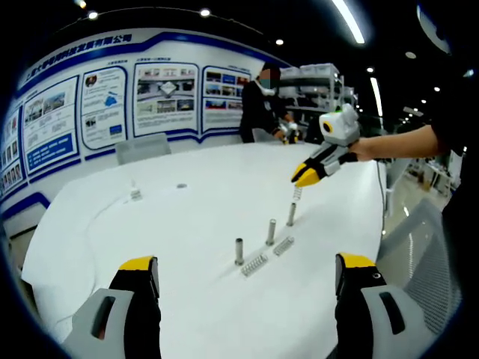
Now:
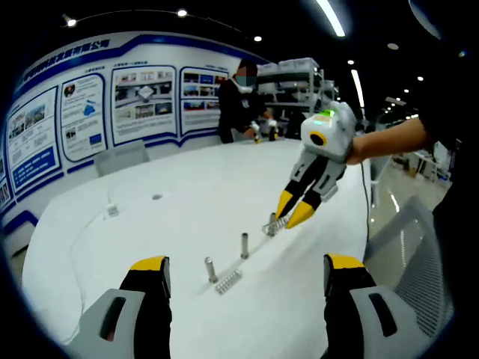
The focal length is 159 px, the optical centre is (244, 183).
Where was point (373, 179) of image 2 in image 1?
[388, 187]
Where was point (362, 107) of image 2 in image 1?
[380, 116]
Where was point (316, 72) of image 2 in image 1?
[337, 79]
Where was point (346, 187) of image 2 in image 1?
[363, 191]
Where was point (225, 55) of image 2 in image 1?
[248, 57]
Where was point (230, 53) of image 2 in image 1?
[252, 55]
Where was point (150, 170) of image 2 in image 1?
[173, 162]
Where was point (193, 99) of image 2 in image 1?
[215, 97]
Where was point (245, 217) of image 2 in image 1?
[268, 209]
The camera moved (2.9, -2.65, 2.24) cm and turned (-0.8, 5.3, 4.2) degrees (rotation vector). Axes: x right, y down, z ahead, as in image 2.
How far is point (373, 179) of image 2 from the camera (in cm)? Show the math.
Same point in image 1: (388, 187)
Lens distortion: too large to triangulate
Estimated depth ~ 84.9 cm
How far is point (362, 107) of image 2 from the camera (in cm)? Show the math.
Same point in image 1: (380, 116)
Lens distortion: too large to triangulate
Estimated depth ~ 306.3 cm
